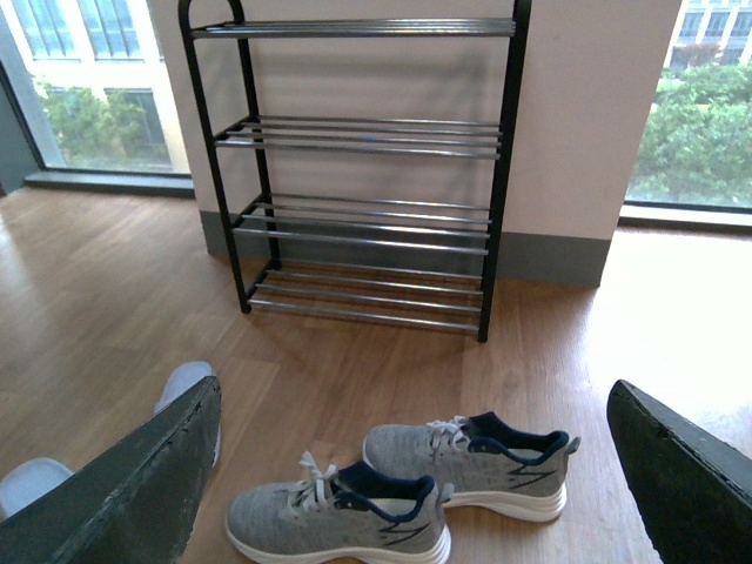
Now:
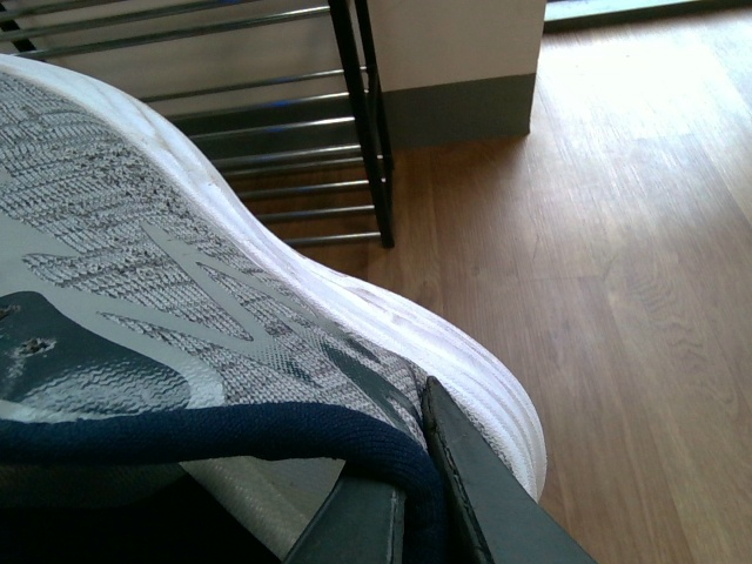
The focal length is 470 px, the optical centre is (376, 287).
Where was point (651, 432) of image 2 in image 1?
out of view
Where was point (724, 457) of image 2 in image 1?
out of view
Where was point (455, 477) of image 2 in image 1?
on the gripper
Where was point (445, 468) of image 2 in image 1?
on the gripper
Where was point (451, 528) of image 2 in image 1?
on the gripper
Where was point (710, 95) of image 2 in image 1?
out of view
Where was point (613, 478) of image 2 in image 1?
out of view
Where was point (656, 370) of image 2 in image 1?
hidden
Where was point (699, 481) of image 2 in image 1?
out of view
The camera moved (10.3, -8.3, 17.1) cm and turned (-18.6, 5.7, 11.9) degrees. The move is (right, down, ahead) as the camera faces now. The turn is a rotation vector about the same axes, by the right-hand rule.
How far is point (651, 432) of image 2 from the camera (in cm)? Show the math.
Match in image 1: out of view, so can't triangulate
Estimated depth ≈ 54.8 cm
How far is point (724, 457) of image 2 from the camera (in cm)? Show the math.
Match in image 1: out of view, so can't triangulate
Estimated depth ≈ 52.6 cm
